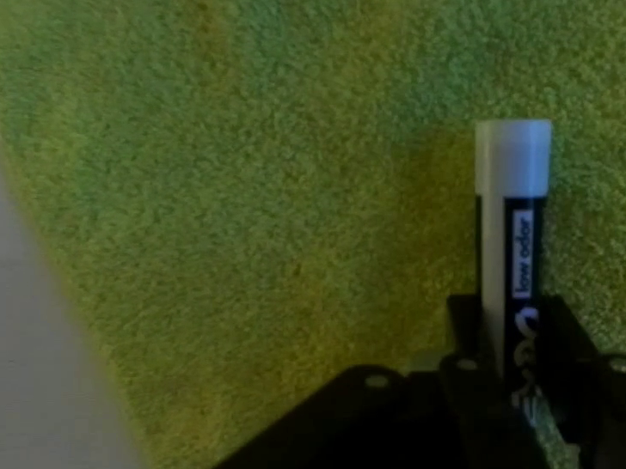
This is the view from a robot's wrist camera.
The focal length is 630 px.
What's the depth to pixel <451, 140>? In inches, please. In camera coordinates, pixel <451, 140> has a depth of 6.6 inches.
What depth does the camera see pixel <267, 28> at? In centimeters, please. From where the picture was taken, pixel <267, 28> is about 18.0 centimeters away.
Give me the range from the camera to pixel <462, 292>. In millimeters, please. Pixel <462, 292> appears at a camera distance of 174 millimeters.
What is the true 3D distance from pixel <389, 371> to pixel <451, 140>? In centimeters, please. The actual distance between pixel <389, 371> and pixel <451, 140> is close to 7.2 centimeters.
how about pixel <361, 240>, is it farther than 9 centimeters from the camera yes
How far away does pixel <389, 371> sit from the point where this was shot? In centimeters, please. The distance from the camera to pixel <389, 371> is 12.2 centimeters.
